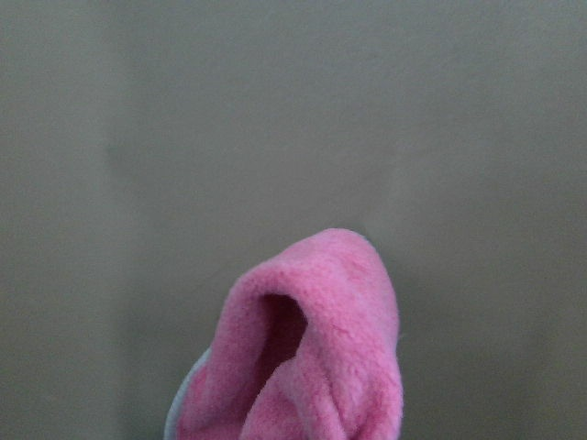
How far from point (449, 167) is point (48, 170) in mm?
203

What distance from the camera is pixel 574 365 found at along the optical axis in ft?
0.744

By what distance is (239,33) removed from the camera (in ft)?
0.640

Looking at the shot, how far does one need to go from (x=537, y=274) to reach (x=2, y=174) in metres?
0.281

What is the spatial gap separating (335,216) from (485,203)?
74mm

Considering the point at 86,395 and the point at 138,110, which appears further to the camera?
the point at 86,395

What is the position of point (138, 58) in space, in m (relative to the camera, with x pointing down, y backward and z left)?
(-0.076, -0.201, 0.074)

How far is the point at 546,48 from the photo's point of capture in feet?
0.617

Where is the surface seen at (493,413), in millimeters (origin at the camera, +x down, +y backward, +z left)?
(107, -232, -109)

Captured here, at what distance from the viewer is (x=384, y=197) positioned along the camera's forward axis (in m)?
0.210

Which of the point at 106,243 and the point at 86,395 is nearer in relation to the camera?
the point at 106,243

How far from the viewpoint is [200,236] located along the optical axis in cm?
22.3

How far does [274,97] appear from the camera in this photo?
7.93 inches

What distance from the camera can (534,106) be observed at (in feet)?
0.639

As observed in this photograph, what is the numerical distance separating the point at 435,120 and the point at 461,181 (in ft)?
0.107

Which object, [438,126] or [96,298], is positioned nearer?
[438,126]

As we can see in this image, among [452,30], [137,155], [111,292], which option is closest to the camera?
[452,30]

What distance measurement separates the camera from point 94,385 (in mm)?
252

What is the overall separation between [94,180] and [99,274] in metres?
0.053

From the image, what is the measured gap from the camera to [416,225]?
0.212 m

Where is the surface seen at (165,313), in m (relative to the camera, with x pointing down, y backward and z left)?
(0.053, -0.236, 0.072)

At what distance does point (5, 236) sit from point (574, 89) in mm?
295

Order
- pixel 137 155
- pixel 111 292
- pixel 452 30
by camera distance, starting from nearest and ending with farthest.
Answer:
pixel 452 30 → pixel 137 155 → pixel 111 292
